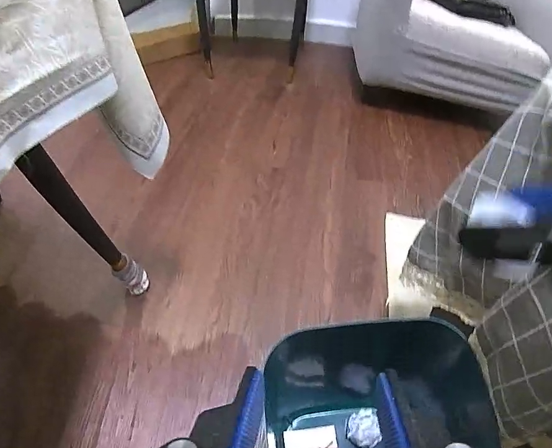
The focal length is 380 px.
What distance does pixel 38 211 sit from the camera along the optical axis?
896 millimetres

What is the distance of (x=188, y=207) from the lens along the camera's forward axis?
88.9cm

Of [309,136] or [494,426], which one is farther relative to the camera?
[309,136]

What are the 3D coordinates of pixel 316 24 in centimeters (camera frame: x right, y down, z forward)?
(15.7, -91.7, 156.1)

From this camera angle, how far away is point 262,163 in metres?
0.998

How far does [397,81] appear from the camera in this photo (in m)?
1.098

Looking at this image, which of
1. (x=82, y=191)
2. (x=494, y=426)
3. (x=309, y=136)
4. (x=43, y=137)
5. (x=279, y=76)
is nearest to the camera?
(x=494, y=426)

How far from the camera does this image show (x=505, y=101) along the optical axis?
102.8 cm

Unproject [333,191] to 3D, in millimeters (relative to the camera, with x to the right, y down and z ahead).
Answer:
(141, -82, 930)

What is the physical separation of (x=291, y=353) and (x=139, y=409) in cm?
36.2

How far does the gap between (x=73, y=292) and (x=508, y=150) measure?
80.5 centimetres

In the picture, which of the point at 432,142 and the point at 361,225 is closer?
the point at 361,225

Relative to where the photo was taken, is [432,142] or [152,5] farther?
[152,5]

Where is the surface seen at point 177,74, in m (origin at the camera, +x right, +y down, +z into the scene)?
(-0.392, -0.595, 1.384)

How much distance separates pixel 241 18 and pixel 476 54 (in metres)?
1.086

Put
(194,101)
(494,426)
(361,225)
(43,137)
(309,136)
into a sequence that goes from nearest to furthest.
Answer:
(494,426) < (43,137) < (361,225) < (309,136) < (194,101)

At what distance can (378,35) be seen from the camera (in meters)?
0.996

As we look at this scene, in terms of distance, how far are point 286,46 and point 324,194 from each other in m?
0.958

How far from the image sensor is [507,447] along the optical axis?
11.32 inches

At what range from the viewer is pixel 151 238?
827 mm

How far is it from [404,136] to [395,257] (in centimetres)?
48.7

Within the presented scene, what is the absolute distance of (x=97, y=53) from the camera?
0.341m

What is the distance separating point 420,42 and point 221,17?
102.1 centimetres
